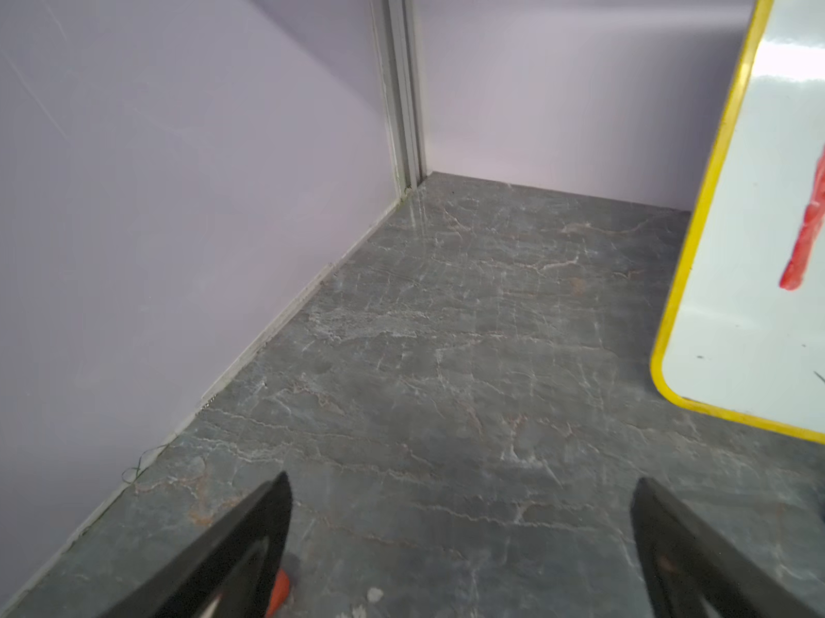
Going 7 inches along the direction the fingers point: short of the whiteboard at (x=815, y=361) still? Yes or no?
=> no
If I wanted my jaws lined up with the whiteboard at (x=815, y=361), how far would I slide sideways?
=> Estimate: 7.5 inches to the right.
